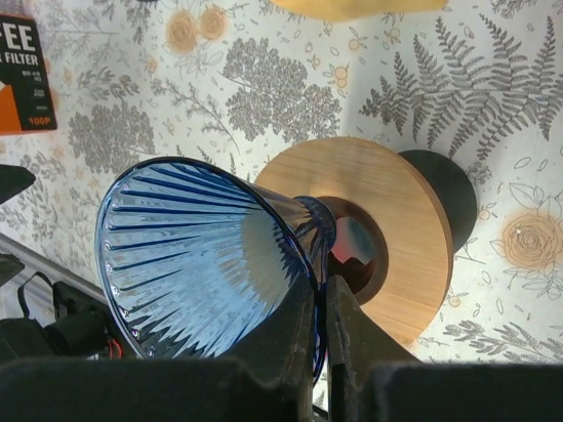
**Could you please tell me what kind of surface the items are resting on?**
A pale surface with a botanical print

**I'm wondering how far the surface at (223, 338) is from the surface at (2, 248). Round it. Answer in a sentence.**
Going straight from the surface at (2, 248) to the surface at (223, 338) covers 0.70 m.

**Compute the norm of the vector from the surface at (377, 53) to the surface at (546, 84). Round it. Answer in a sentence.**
Going straight from the surface at (377, 53) to the surface at (546, 84) covers 0.12 m.

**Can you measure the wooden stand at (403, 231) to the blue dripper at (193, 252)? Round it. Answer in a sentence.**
Taking depth into account, the wooden stand at (403, 231) and the blue dripper at (193, 252) are 0.10 m apart.

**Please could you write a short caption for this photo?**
A blue ribbed cone by the dark gripper fingers, above a round wooden piece on a plant-patterned surface.

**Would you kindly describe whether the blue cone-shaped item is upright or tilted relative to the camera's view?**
It is tilted, with its wide open end facing toward the left of the view.

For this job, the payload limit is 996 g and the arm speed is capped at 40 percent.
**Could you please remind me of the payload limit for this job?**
996 g

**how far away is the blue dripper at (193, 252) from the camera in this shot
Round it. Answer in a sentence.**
The blue dripper at (193, 252) appears at a camera distance of 0.19 m.

